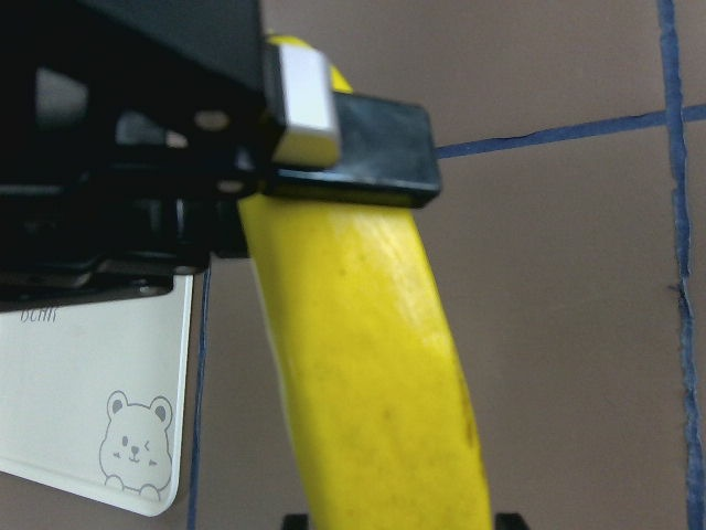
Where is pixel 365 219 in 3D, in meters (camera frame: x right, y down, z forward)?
(0.003, -0.011, 0.124)

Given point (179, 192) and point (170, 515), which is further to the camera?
point (170, 515)

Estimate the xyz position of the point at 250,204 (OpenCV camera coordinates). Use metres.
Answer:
(-0.025, -0.014, 0.125)

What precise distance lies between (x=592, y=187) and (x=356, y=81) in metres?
0.219

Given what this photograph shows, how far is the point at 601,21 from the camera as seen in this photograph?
35.4cm

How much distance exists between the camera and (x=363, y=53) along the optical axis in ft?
1.472

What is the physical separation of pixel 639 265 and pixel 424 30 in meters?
0.250

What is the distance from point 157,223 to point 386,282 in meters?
0.067

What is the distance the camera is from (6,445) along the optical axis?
63.1 cm

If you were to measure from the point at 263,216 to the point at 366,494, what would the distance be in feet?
0.221

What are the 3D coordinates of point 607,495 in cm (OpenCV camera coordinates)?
(15.7, 14.4, 31.6)

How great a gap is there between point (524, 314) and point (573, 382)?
54mm

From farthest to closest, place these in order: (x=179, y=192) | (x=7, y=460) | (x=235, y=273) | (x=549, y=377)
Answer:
(x=7, y=460)
(x=235, y=273)
(x=549, y=377)
(x=179, y=192)

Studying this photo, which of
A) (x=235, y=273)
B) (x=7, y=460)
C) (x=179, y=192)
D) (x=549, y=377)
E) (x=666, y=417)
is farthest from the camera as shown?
(x=7, y=460)

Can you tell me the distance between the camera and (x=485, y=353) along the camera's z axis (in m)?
0.364

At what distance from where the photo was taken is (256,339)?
18.35 inches

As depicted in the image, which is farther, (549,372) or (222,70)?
(549,372)

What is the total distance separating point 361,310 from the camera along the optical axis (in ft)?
0.389

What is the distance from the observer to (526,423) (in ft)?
1.130

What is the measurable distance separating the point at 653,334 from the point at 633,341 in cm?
1.2

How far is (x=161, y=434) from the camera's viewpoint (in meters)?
0.506

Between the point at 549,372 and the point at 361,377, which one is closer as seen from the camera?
the point at 361,377

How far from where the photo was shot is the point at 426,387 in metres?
0.119
